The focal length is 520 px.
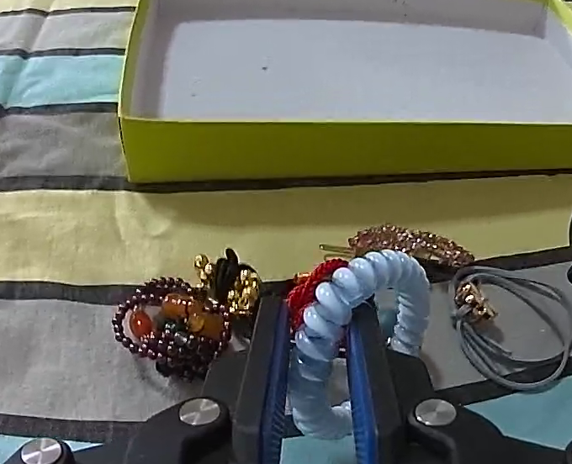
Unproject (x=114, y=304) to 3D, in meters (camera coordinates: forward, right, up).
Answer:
(0.175, -0.060, -0.026)

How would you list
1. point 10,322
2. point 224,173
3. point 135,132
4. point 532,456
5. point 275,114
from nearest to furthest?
point 532,456, point 10,322, point 135,132, point 224,173, point 275,114

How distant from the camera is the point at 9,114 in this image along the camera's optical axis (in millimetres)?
224

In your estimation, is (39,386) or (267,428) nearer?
(267,428)

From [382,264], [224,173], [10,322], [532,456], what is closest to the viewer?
[532,456]

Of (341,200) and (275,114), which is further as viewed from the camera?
(275,114)

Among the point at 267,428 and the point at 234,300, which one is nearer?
the point at 267,428

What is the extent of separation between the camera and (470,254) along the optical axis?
7.78 inches

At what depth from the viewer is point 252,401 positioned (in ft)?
0.272

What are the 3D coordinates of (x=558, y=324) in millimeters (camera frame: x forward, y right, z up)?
(183, 107, -39)

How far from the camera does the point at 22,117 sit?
0.224 m

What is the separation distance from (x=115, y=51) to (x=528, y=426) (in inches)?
10.57

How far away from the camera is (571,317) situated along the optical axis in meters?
0.186

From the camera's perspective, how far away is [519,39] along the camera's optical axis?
0.317m

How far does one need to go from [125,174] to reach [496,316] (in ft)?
0.526

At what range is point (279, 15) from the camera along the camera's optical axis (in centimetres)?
29.6

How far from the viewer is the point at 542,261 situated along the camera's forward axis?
20.3 centimetres

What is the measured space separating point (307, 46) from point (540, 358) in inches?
8.02

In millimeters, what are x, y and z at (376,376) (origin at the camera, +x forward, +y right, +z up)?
(88, 16, -26)

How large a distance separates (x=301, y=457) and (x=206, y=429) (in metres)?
0.083

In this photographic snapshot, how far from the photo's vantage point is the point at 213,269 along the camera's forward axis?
17.5 centimetres

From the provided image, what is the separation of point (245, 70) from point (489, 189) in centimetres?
13.7

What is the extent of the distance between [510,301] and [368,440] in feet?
0.454
